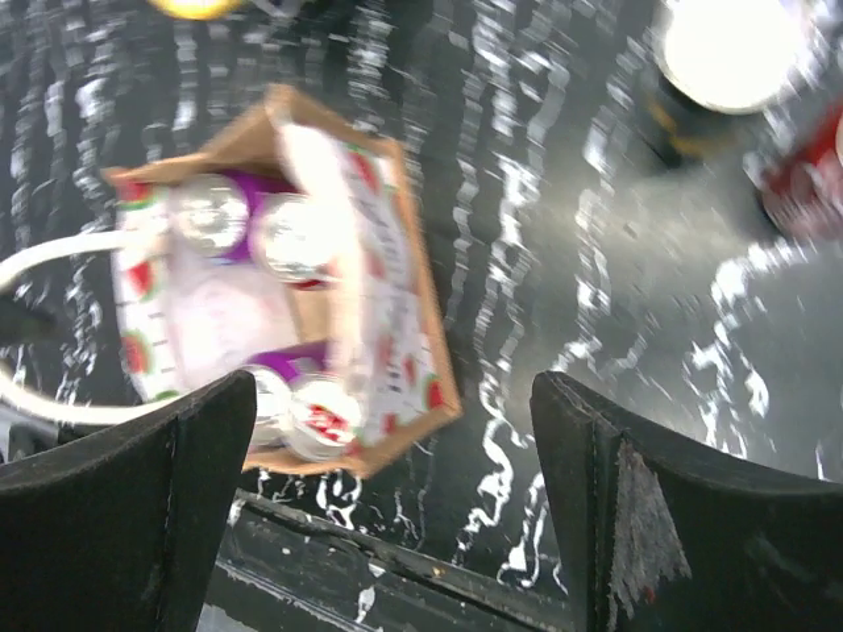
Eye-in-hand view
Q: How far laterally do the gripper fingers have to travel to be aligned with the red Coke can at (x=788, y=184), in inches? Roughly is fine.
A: 9 inches right
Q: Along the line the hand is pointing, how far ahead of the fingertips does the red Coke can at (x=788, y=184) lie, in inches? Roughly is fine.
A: 6 inches
